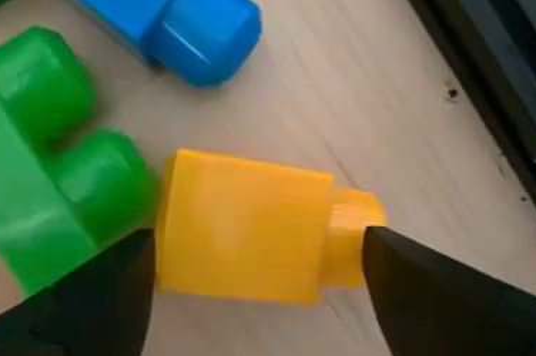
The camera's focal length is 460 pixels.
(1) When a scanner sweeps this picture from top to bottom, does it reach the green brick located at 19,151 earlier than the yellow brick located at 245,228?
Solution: yes
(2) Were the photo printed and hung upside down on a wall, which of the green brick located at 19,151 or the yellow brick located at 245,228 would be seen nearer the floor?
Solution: the green brick
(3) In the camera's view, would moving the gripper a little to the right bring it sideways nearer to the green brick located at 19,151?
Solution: no
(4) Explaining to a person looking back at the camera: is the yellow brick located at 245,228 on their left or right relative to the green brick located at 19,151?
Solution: left
